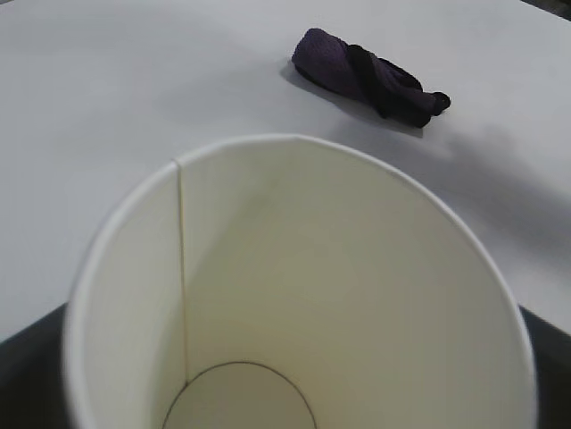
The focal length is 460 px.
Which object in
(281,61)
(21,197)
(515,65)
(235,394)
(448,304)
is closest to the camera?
(448,304)

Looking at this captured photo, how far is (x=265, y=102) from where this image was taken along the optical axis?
1.039 feet

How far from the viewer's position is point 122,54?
1.057ft

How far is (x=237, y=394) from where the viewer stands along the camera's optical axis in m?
0.177

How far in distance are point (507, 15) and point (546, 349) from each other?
0.530 metres

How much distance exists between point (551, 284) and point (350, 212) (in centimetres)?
20.5

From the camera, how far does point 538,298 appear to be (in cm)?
26.1

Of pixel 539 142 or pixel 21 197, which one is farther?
pixel 539 142

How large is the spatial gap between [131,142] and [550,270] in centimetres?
25.8

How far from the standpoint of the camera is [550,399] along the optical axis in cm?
7.8

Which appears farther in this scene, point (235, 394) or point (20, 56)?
point (20, 56)

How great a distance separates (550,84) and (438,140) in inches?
6.85

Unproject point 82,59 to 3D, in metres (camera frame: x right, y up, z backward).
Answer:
(-0.140, 0.096, -0.310)

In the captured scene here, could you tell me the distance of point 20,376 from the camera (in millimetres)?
75

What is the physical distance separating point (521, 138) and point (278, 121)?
0.191 m

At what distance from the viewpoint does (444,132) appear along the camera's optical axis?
1.103 feet

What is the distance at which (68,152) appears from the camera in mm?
253

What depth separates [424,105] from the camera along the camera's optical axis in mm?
311

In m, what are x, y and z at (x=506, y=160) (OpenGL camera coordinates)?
(0.154, 0.030, -0.333)

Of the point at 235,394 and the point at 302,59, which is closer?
the point at 235,394

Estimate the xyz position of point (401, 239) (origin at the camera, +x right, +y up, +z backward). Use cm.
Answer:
(2.8, -1.0, -11.8)

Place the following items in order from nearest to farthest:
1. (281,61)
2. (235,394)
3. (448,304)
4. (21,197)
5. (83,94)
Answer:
(448,304) < (235,394) < (21,197) < (83,94) < (281,61)

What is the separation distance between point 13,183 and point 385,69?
0.760 feet
